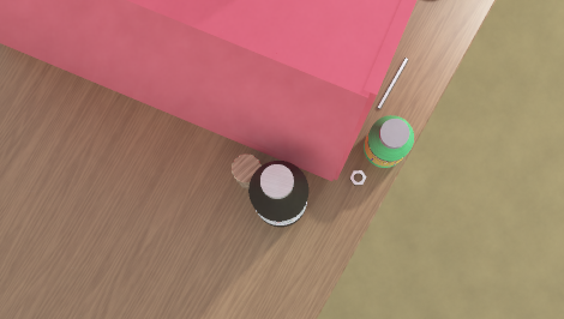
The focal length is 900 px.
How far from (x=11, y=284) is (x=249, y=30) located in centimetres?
60.4

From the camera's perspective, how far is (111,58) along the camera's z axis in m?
0.809

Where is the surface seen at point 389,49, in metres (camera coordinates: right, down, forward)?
(0.064, -0.065, 0.542)

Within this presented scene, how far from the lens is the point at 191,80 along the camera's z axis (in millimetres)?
747

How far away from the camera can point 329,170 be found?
0.949 metres

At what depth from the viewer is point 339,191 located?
1.032 m

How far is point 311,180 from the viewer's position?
3.393ft

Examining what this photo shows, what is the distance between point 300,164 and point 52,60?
30.6 centimetres

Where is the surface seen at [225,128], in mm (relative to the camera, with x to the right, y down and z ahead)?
(-62, -33, 969)

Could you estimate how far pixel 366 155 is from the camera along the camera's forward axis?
1027mm

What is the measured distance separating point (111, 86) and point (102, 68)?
0.404 feet

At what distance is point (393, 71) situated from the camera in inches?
41.28

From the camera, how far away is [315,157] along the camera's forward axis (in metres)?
0.895

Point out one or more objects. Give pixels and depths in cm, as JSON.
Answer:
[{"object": "cylinder", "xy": [245, 168], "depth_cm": 96.9}, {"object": "bottle", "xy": [388, 142], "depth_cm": 93.2}]
